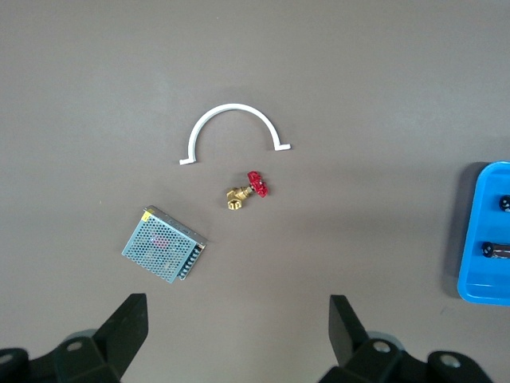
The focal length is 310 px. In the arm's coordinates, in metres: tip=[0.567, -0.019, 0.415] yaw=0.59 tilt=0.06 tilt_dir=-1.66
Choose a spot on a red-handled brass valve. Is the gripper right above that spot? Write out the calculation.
Red-handled brass valve: pixel (236, 195)
Spot straight below the gripper: (260, 197)
Gap right in the image ~ -0.043 m
Gap up in the image ~ 0.010 m
Image right, in the arm's axes = (cos(yaw), sin(yaw)) = (cos(0.59), sin(0.59)) = (0.831, 0.556)
Image up, in the arm's axes = (-sin(yaw), cos(yaw)) = (-0.556, 0.831)
Move = gap right * image right + gap up * image up = -0.043 * (0.831, 0.556) + 0.010 * (-0.556, 0.831) = (-0.041, -0.016) m
Goal = tip + move = (0.567, -0.019) + (-0.041, -0.016) = (0.526, -0.035) m
Length of the move = sqrt((-0.041)**2 + (-0.016)**2) = 0.044 m
Lined up (within 0.02 m)? 0.044 >= 0.02, so no
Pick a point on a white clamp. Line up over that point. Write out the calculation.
White clamp: pixel (229, 107)
Spot straight below the gripper: (260, 197)
Gap right in the image ~ -0.052 m
Gap up in the image ~ 0.163 m
Image right, in the arm's axes = (cos(yaw), sin(yaw)) = (cos(0.59), sin(0.59)) = (0.831, 0.556)
Image up, in the arm's axes = (-sin(yaw), cos(yaw)) = (-0.556, 0.831)
Move = gap right * image right + gap up * image up = -0.052 * (0.831, 0.556) + 0.163 * (-0.556, 0.831) = (-0.134, 0.107) m
Goal = tip + move = (0.567, -0.019) + (-0.134, 0.107) = (0.433, 0.088) m
Length of the move = sqrt((-0.134)**2 + 0.107**2) = 0.171 m
Already lined up (within 0.02 m)? 0.171 >= 0.02, so no
